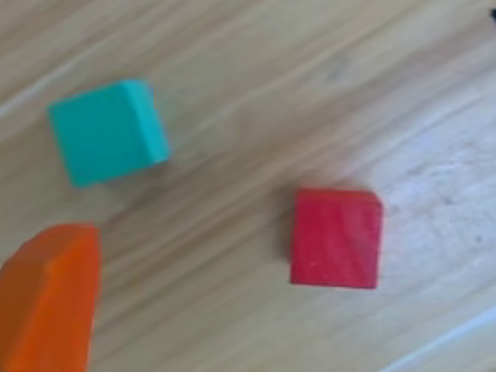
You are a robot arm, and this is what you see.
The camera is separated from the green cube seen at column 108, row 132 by 32.6 cm.
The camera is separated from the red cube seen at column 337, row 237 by 33.0 cm.
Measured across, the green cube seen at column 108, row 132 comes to 5.0 cm.
